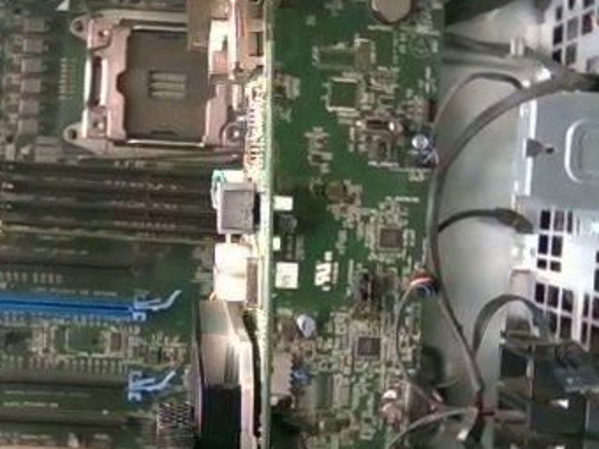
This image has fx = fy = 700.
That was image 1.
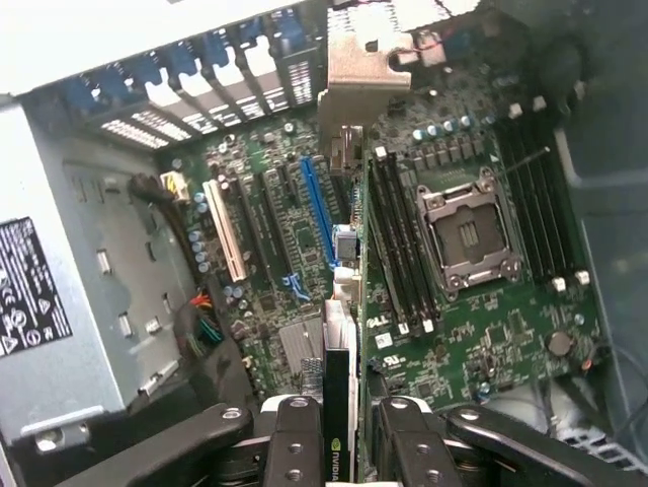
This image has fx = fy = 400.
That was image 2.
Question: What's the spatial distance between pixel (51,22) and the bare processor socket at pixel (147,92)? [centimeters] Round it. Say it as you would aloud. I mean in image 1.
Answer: six centimetres

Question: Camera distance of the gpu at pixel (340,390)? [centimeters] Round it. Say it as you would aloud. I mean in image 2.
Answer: twelve centimetres

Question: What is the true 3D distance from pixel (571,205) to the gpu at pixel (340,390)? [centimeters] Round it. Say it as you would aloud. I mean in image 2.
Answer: thirty-one centimetres

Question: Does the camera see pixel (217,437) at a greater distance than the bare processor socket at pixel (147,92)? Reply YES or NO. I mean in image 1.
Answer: NO

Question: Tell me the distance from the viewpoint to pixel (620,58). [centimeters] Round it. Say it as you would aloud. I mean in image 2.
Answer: twenty-five centimetres

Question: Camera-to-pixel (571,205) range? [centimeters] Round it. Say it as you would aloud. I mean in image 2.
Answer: thirty-four centimetres

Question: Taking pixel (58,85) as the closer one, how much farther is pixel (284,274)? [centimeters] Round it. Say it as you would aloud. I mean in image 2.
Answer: thirteen centimetres

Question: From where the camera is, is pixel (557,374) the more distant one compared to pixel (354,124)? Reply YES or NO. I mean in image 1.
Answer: NO

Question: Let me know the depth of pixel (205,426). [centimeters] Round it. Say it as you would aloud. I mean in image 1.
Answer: thirteen centimetres

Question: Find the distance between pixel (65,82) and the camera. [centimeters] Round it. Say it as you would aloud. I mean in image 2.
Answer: twenty-one centimetres

